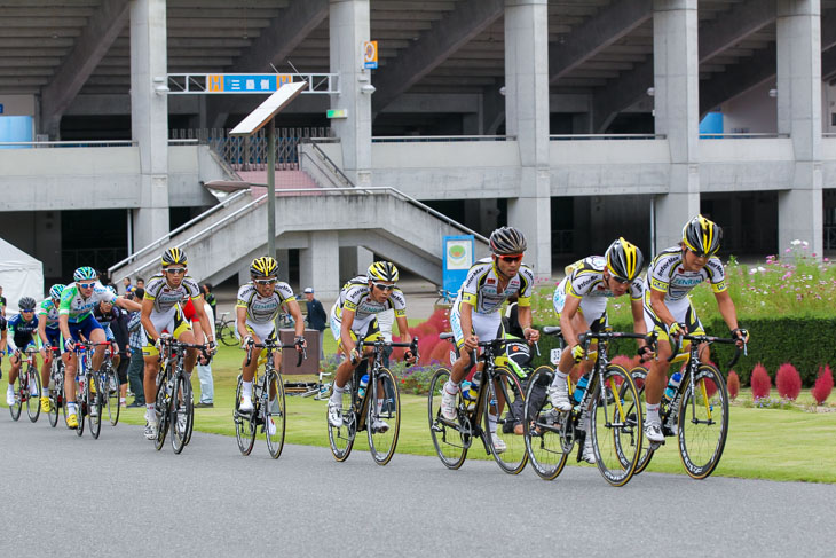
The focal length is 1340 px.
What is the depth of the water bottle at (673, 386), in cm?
1017.2
